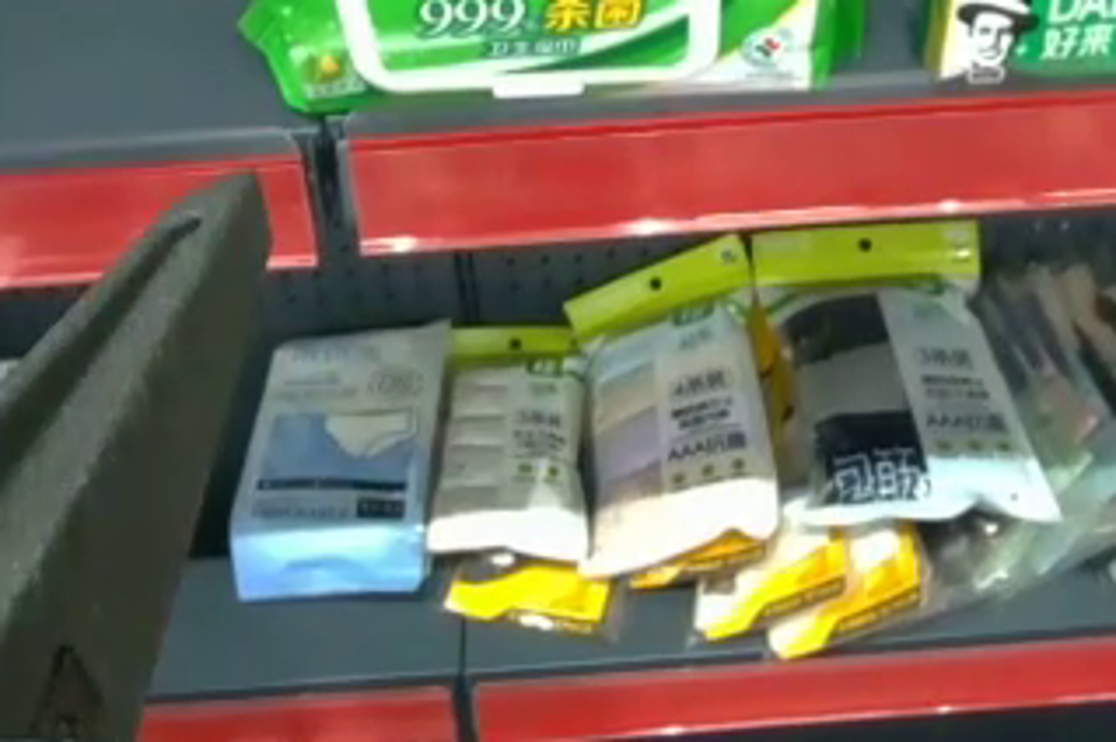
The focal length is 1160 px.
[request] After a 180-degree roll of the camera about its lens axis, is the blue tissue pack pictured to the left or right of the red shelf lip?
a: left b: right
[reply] b
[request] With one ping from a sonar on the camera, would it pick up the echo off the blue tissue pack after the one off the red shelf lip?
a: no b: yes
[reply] b
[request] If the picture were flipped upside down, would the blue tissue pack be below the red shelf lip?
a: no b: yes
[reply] a
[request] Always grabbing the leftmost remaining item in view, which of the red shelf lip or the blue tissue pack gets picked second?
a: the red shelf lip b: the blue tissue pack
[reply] a
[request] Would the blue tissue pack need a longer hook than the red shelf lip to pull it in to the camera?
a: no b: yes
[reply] b
